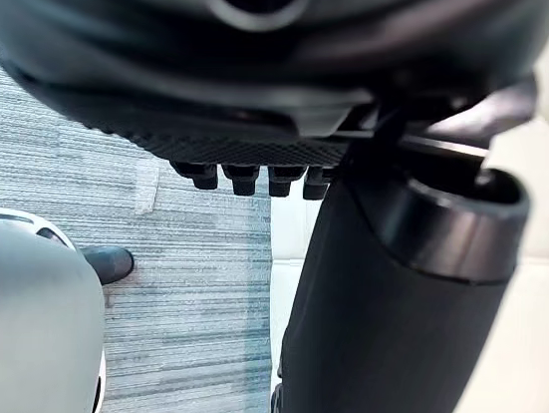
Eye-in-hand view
**Of the two, the point at (x=465, y=351) and the point at (x=217, y=366), which is closest to the camera?**
point at (x=465, y=351)

**What's the distance from my viewpoint to the point at (x=0, y=295) (mm)? Number only.**
148

**What's the camera depth reading for the point at (x=194, y=392) (mm)? Number only.**
564

**Can you tell how far the point at (x=220, y=248) is from the camera (mm)? Number only.**
610

**Is the point at (x=235, y=362) less than 1100 millimetres from the camera? Reply YES or NO.**
YES.

**How far back from the lens is the point at (x=77, y=212) (mm)? Number only.**
527

